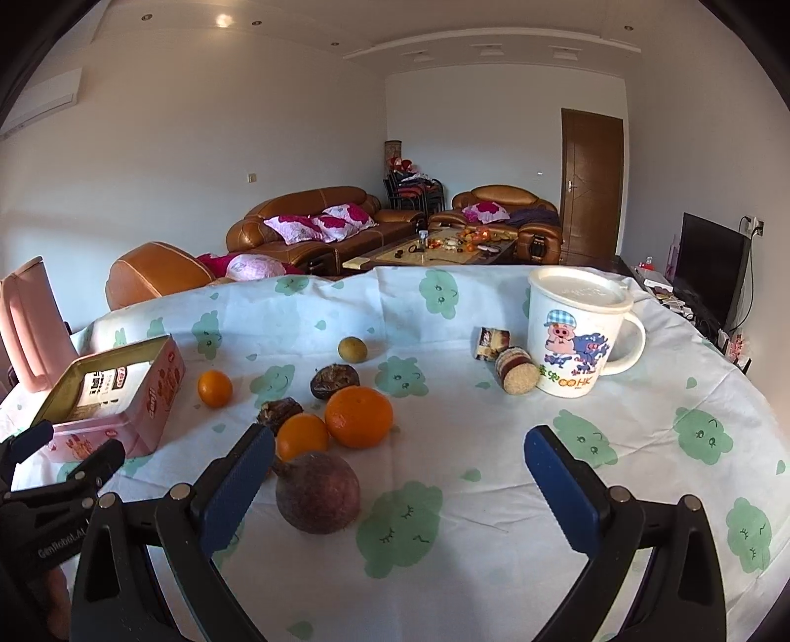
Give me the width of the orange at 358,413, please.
47 millimetres
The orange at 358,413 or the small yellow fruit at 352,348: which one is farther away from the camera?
the small yellow fruit
